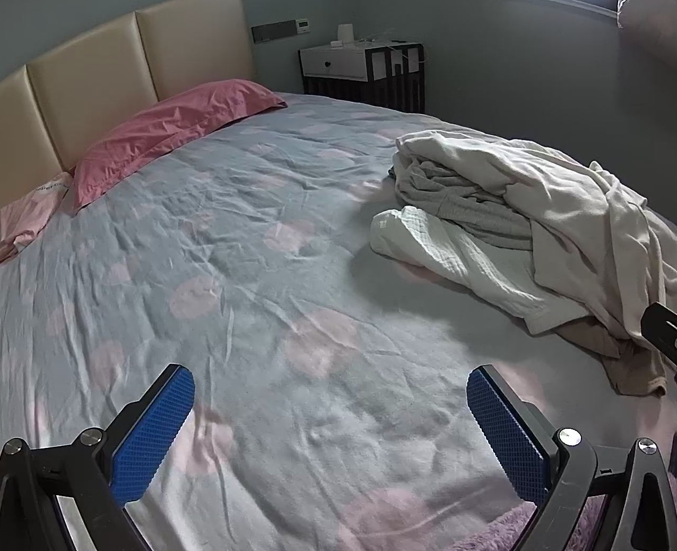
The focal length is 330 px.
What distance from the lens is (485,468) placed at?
0.659 feet

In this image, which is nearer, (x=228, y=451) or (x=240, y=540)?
(x=240, y=540)

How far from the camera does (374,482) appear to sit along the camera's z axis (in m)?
0.211

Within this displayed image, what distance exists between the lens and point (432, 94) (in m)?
1.418

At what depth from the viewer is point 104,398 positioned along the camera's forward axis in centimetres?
28.0

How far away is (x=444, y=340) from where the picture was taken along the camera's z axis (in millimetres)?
291

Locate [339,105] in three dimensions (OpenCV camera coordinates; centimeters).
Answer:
(0.6, -50.6, 88.0)

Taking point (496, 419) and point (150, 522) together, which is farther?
point (150, 522)

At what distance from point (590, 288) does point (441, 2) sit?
4.908 ft

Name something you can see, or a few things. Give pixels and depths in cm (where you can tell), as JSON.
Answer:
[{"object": "beige headboard", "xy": [64, 87]}, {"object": "nightstand", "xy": [361, 70], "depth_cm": 119.8}]

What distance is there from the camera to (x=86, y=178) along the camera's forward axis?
2.300 ft

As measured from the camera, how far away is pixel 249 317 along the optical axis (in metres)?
0.343

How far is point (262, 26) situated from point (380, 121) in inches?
40.97

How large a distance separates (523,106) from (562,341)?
1275mm

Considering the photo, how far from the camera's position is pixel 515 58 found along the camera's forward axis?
0.984 m

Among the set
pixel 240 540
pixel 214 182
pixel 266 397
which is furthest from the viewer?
pixel 214 182

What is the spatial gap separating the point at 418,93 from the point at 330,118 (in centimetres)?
90.8

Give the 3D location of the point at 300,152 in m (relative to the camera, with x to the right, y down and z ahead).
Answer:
(-0.079, -0.257, 0.647)
